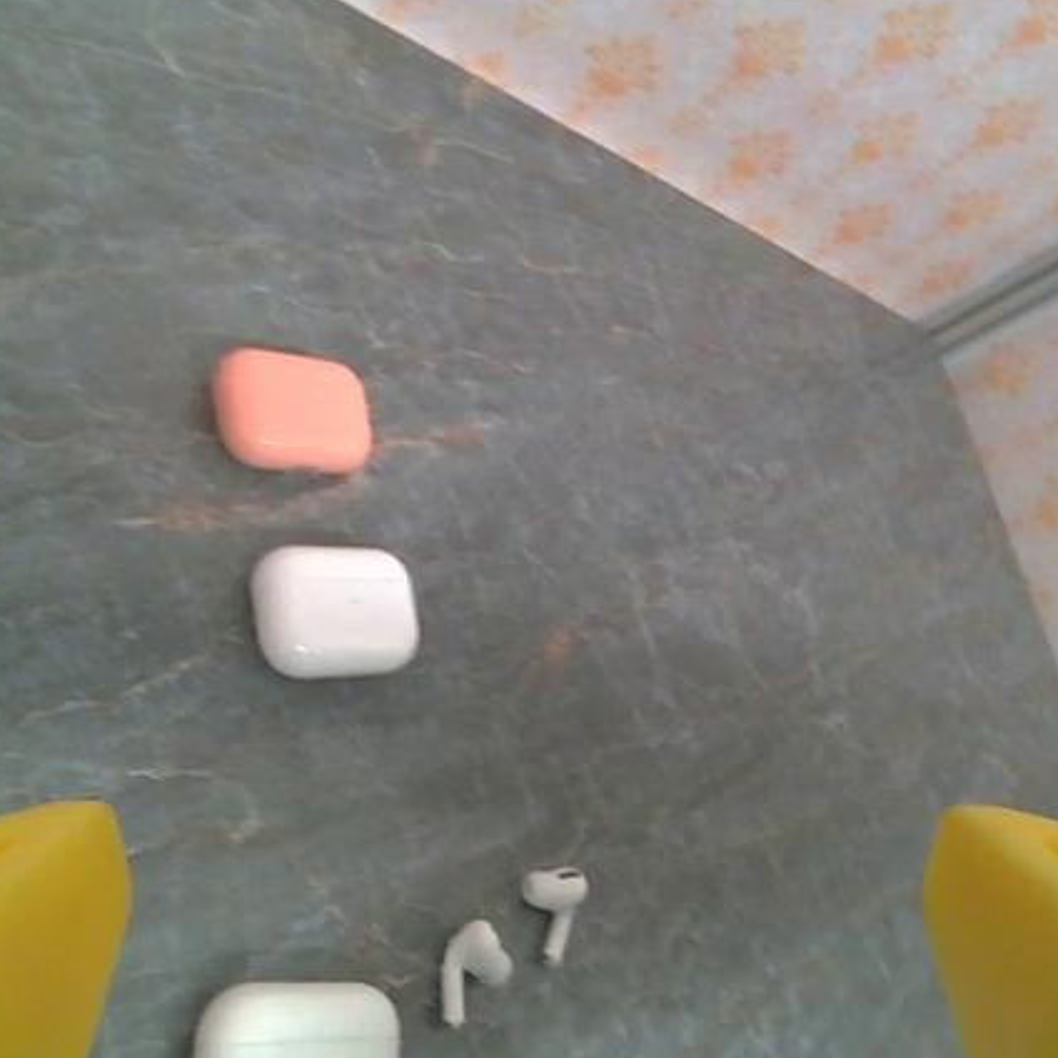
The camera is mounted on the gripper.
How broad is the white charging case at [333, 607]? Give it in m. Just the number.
0.057

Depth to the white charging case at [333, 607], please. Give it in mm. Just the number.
327

